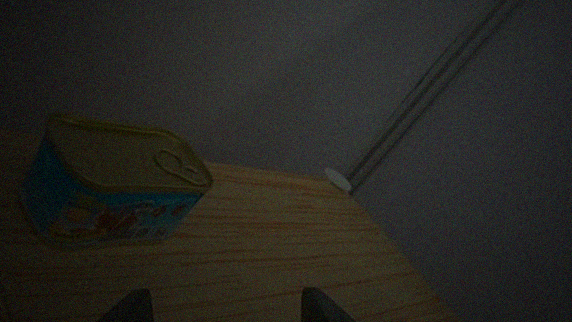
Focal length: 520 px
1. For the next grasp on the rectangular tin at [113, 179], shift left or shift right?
I'm going with left.
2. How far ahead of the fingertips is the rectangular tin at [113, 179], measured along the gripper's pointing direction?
10.3 centimetres forward.
